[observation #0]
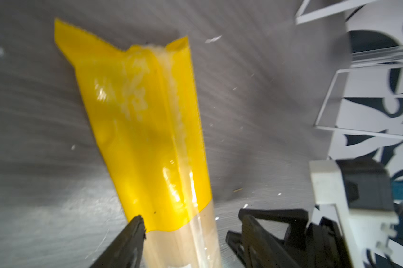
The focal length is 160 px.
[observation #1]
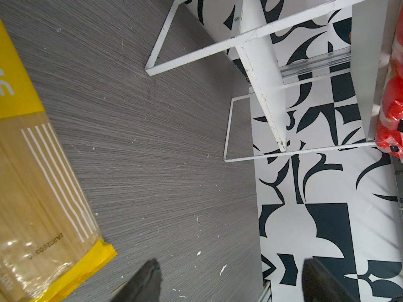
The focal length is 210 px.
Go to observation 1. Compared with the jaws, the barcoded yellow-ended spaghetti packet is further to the left in the image.
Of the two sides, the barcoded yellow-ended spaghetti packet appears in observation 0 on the left.
